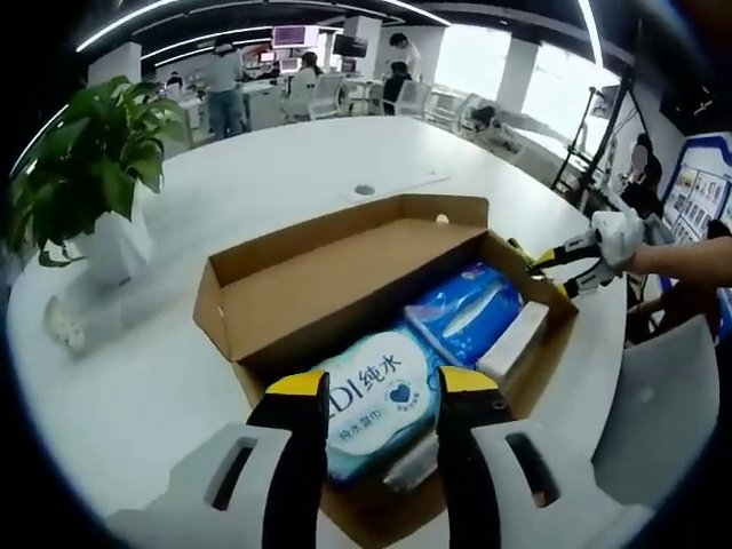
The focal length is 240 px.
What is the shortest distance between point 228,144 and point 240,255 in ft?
2.018

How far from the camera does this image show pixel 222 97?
5.202ft

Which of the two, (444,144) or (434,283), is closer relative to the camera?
(434,283)

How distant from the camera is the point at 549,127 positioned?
3.032m

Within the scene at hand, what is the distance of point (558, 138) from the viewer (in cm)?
299.4

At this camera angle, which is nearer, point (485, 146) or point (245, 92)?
point (245, 92)

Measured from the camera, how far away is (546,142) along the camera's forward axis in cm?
193.4

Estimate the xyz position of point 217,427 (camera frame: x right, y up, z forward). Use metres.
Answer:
(-0.153, -0.156, 0.156)

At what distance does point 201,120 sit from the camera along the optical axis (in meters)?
2.062

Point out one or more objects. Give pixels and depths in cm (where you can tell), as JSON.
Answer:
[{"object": "small white carton", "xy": [512, 341], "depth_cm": 19.7}, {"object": "deeper blue soft pack", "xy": [463, 315], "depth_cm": 21.8}, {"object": "white pot", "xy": [116, 248]}, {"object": "round white table", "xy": [275, 183], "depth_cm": 44.8}, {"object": "open brown cardboard shoe box", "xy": [286, 304], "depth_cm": 18.7}, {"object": "blue heart", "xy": [400, 392], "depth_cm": 15.7}]

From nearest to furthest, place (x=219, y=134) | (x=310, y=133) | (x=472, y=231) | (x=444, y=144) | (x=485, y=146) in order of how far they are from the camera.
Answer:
(x=472, y=231) → (x=310, y=133) → (x=444, y=144) → (x=219, y=134) → (x=485, y=146)

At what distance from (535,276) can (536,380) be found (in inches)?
4.76

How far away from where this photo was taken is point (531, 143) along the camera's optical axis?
5.548ft

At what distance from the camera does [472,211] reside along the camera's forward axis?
0.283 meters

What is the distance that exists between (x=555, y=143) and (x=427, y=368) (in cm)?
351.3

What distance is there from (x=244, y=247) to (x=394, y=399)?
22.6 centimetres

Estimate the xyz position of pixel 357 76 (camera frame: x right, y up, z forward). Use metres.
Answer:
(-0.311, 3.020, 3.010)

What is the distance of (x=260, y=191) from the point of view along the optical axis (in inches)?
16.71
